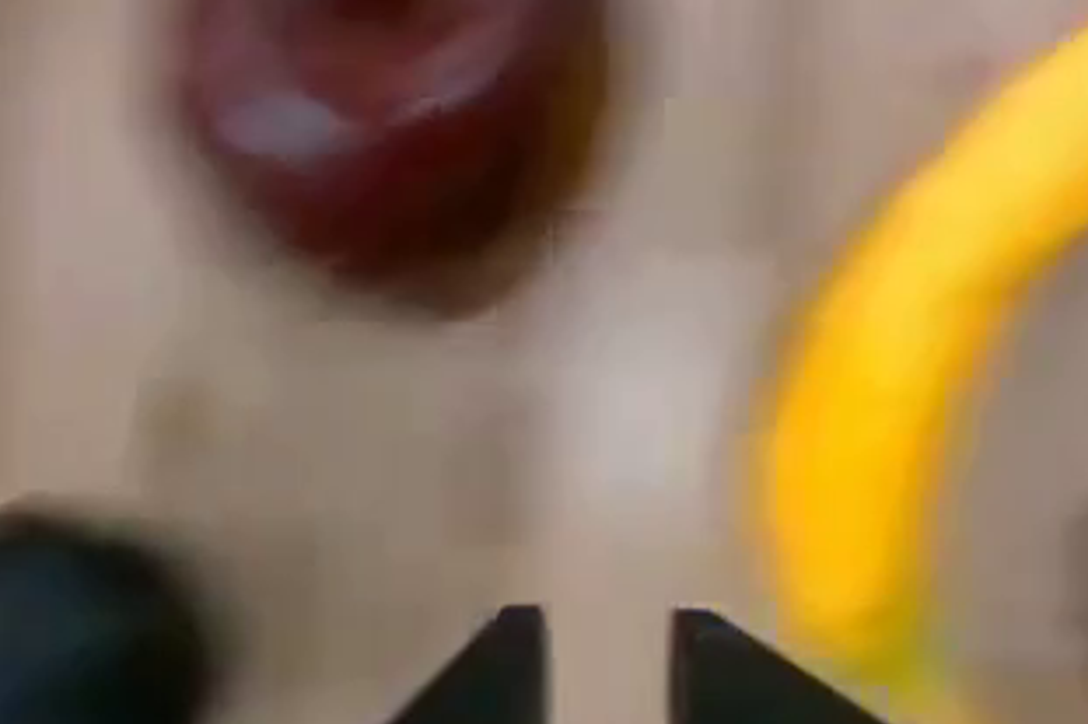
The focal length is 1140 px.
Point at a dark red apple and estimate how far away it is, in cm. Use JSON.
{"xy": [393, 29], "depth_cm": 14.5}
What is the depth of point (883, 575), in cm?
21.1
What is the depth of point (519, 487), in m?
0.23
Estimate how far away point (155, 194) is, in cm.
22.7
